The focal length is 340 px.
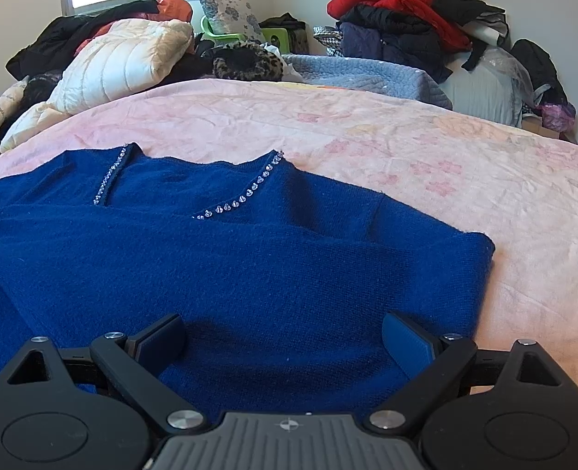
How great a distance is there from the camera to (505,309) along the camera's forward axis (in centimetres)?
14.5

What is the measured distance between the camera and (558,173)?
0.257 m

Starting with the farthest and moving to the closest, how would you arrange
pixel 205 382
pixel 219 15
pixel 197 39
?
pixel 219 15 → pixel 197 39 → pixel 205 382

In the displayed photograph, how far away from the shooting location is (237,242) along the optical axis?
18.6 cm

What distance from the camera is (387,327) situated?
13.1cm

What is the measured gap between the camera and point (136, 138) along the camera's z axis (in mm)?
377

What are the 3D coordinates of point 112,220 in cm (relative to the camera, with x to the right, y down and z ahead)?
(-11.9, -1.0, 21.1)

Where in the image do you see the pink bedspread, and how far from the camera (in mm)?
(453, 170), 267 mm

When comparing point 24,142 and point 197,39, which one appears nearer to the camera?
point 24,142

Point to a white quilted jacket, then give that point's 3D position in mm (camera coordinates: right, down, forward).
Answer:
(121,58), at (-338, -355, 569)

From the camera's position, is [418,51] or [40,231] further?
[418,51]

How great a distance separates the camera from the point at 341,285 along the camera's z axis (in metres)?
0.163

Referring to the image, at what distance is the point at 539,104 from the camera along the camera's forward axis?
1.236 metres

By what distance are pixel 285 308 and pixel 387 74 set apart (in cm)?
65.8

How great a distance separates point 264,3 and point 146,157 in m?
2.667

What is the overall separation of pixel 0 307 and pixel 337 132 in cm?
32.6

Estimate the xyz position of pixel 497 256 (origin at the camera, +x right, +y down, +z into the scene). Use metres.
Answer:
(0.124, 0.013, 0.177)

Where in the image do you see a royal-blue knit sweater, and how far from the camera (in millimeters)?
[217,261], 175 millimeters

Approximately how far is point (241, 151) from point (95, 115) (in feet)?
1.210

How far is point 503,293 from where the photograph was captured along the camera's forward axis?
0.504 feet
